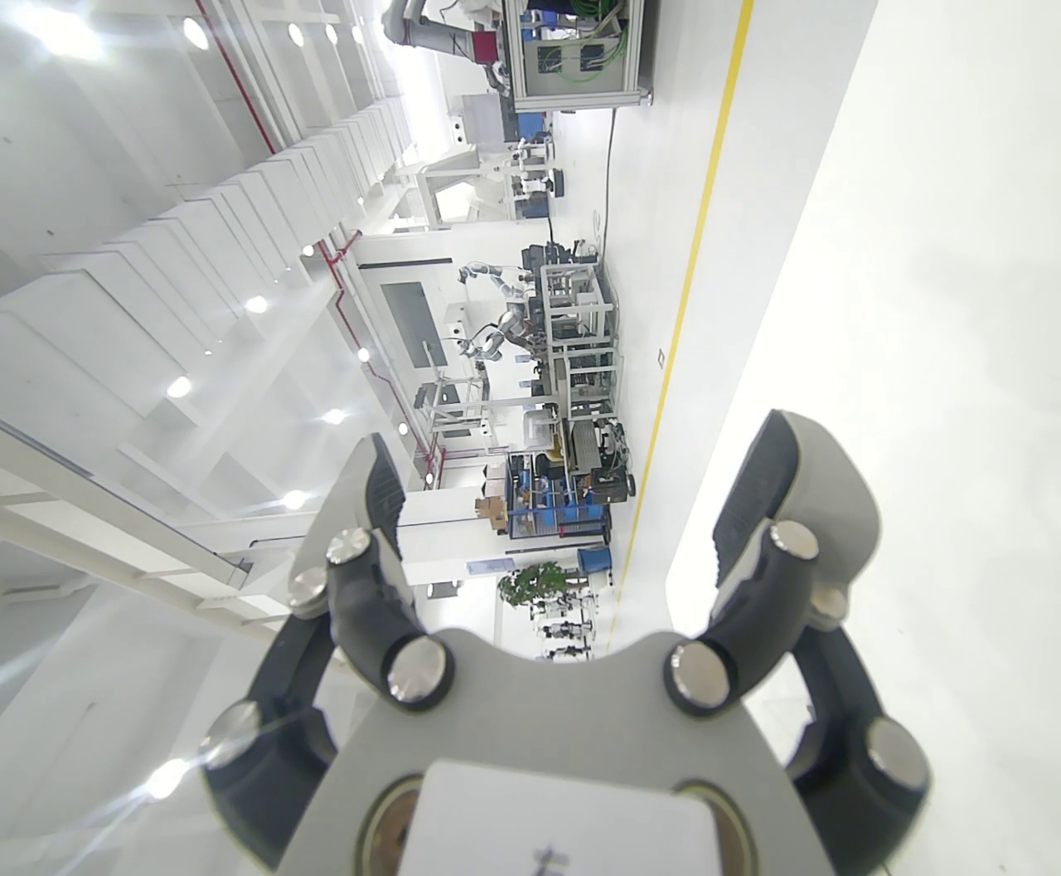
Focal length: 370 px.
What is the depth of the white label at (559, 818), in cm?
4.5
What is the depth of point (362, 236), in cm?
627.9
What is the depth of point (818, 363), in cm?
29.8
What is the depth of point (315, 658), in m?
0.073
